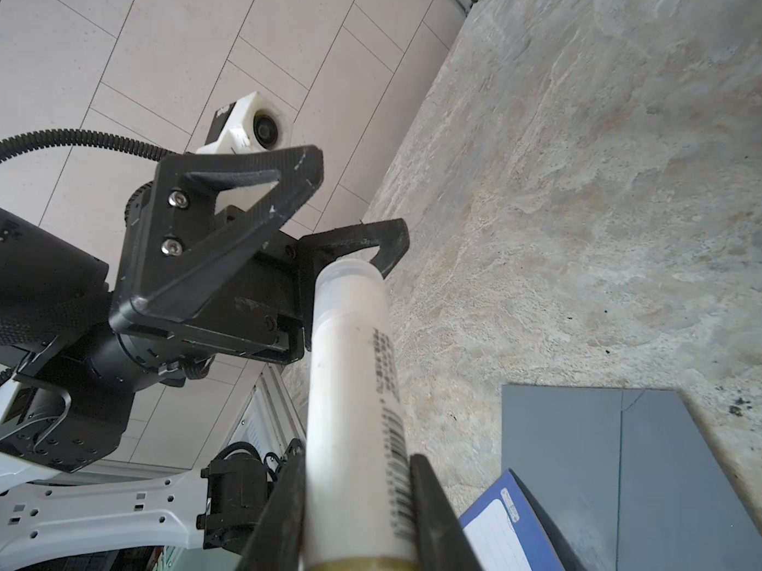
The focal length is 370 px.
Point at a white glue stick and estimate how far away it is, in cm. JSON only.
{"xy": [358, 533], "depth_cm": 6.9}
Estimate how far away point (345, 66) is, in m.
0.637
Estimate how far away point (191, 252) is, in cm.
13.5
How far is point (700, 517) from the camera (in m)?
0.221
